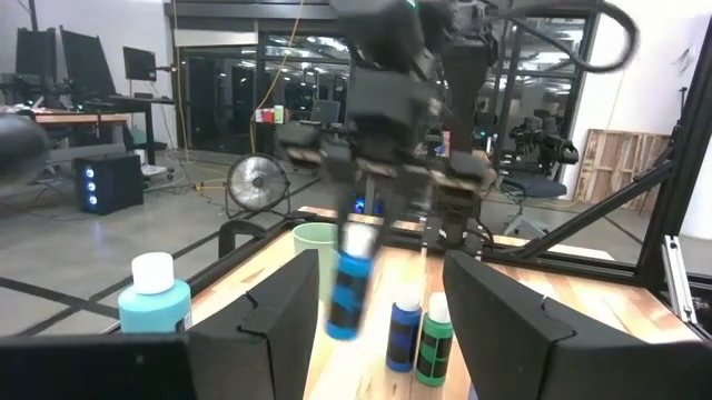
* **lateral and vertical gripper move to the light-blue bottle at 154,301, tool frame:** left by 16 cm / down by 10 cm
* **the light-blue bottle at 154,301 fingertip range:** 23 cm
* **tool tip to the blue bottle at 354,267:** 19 cm
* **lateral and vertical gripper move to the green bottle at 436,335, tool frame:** right by 7 cm / down by 20 cm
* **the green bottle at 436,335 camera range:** 37 cm
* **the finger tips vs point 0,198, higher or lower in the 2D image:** lower
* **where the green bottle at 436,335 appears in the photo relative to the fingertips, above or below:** below
